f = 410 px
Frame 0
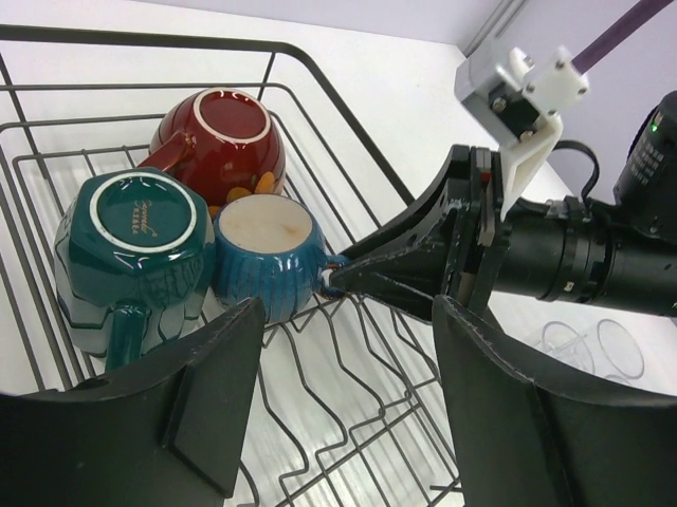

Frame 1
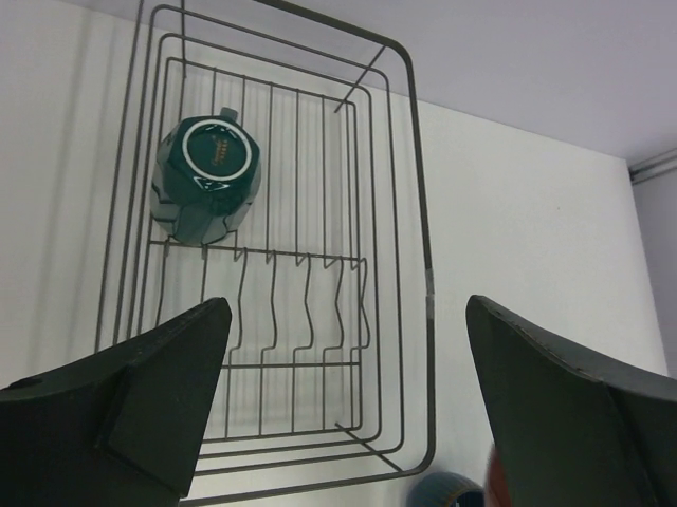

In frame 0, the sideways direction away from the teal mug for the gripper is right.
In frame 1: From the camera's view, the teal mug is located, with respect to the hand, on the left.
